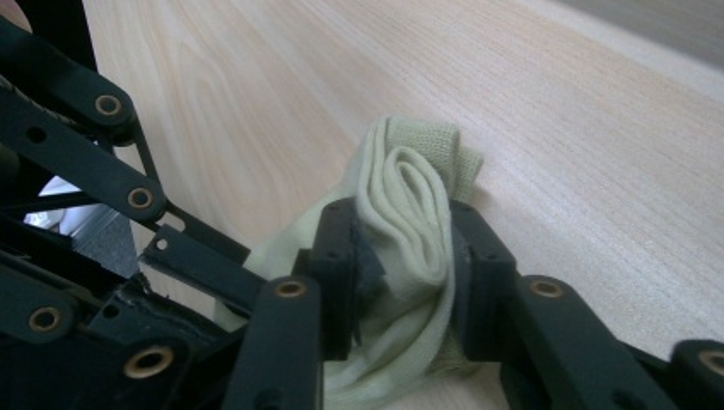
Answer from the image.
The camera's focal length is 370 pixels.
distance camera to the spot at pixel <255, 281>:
3.6 inches
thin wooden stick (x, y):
no thin wooden stick in this image
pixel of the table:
<555, 111>
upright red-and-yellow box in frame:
false
